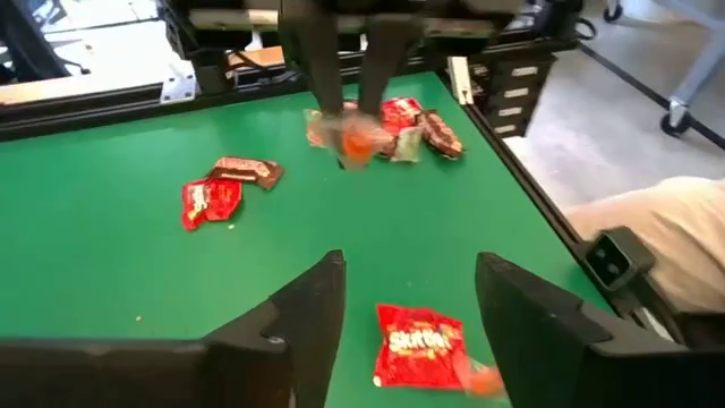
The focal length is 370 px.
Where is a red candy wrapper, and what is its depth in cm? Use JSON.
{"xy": [421, 333], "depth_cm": 31.5}
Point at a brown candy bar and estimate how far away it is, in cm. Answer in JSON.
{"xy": [261, 171], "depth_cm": 45.1}
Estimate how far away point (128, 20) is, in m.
2.669
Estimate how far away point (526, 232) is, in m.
0.399
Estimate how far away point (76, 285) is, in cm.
36.8
